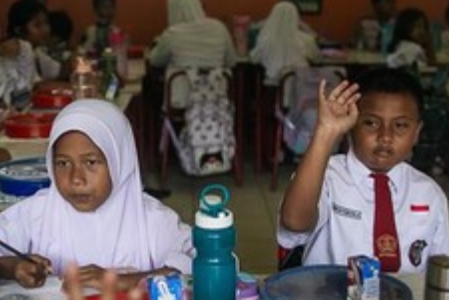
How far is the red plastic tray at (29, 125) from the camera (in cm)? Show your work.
Endpoints: (2, 125), (52, 125)
Physical span ≈ 21.1 cm
Span in the image = 52 - 2 = 50 px
Focal length ≈ 930 px
Distance from the camera = focal length · physical span / span in the image = 930 · 21.1 / 50 = 392.5 cm
